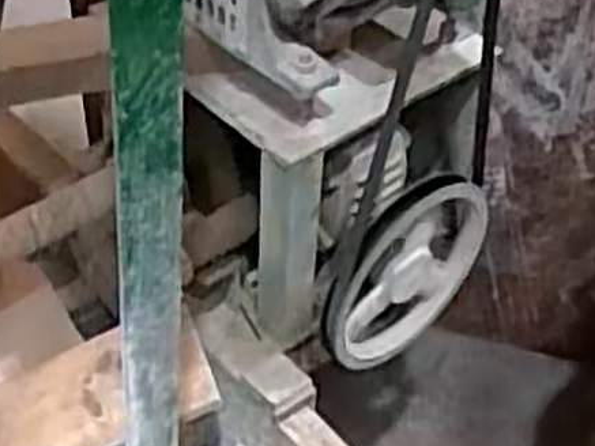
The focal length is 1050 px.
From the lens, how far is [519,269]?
1533mm

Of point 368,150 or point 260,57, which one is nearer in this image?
point 260,57

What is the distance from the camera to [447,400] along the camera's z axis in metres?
1.564

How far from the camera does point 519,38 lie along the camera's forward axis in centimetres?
122.5

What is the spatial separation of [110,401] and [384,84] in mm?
389

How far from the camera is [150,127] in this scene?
61.5 cm

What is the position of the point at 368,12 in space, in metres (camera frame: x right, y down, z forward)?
(0.058, -0.174, 0.868)

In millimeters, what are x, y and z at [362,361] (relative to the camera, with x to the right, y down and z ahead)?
(62, 133, 1037)

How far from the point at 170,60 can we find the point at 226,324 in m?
0.469

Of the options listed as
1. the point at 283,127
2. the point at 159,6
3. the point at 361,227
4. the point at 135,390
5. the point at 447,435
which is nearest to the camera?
the point at 159,6

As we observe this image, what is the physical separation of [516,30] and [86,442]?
0.662 meters

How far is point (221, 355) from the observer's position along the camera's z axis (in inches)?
39.86

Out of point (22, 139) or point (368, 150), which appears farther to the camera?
point (22, 139)

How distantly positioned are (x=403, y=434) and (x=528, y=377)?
0.729 feet

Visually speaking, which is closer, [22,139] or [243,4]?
[243,4]

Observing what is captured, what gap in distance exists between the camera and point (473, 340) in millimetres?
1659

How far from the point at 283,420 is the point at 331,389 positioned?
653mm

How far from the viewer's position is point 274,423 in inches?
39.05

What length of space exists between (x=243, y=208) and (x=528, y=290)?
0.721 meters

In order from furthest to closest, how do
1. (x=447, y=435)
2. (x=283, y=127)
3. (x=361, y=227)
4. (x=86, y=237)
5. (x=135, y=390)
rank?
(x=447, y=435)
(x=86, y=237)
(x=361, y=227)
(x=283, y=127)
(x=135, y=390)

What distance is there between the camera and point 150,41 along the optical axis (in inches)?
22.85

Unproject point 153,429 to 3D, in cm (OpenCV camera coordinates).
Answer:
(-11.3, 16.1, 82.9)

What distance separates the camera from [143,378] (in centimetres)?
77.7
